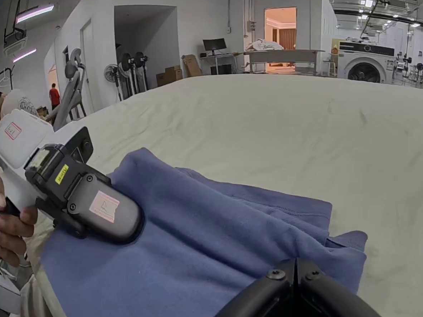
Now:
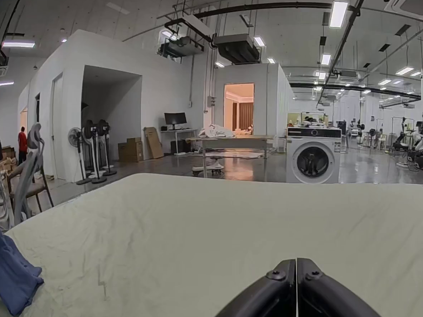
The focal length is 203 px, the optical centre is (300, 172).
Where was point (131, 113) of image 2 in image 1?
[168, 45]
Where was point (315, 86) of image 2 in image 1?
[360, 14]
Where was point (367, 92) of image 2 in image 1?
[416, 26]
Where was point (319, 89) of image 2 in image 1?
[364, 17]
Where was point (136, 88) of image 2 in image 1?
[172, 19]
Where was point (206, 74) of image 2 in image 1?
[244, 0]
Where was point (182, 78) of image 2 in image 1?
[219, 5]
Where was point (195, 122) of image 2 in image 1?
[235, 46]
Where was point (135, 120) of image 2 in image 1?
[173, 50]
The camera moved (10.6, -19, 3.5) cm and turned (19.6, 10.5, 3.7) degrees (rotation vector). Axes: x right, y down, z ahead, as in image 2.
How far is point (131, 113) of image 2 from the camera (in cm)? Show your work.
Match in image 1: (168, 45)
Lens distortion: too large to triangulate
Depth by eye ≈ 415.0 cm
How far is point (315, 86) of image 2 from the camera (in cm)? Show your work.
Match in image 1: (360, 14)
Lens distortion: too large to triangulate
Depth by eye ≈ 772.4 cm
